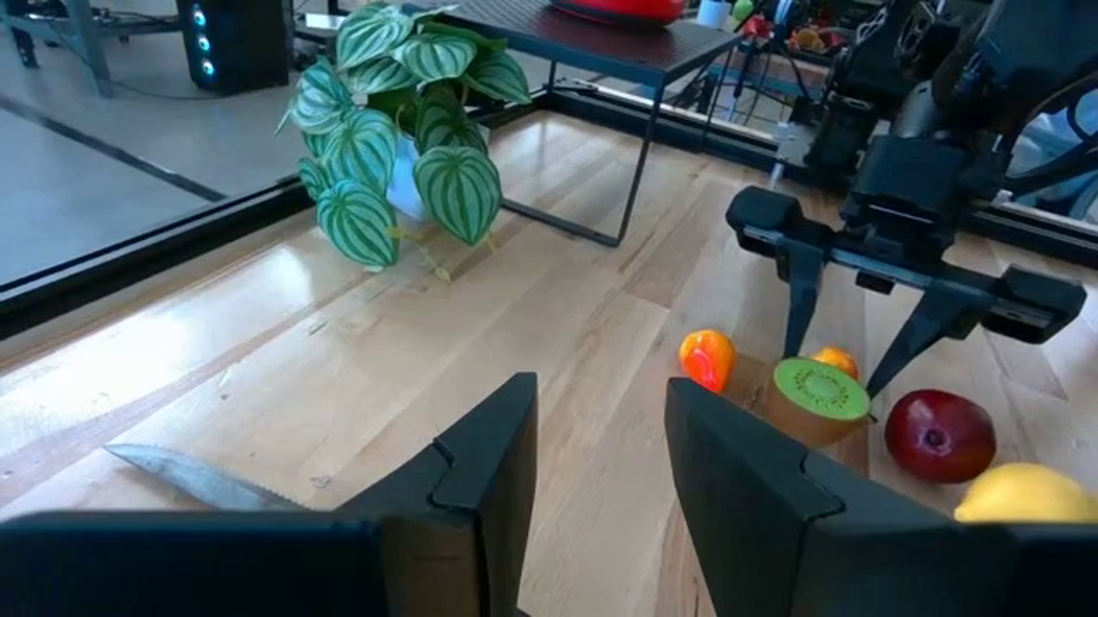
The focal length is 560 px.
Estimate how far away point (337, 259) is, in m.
0.374
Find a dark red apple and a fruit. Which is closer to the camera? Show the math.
Dark red apple: pixel (939, 429), depth ≈ 27.3 cm
Fruit: pixel (707, 350), depth ≈ 31.8 cm
Comparison: 27.3 < 31.8
Closer to the camera: dark red apple
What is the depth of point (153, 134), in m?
2.512
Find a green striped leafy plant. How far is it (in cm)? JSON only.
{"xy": [414, 60], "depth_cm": 35.7}
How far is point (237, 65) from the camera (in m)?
3.106
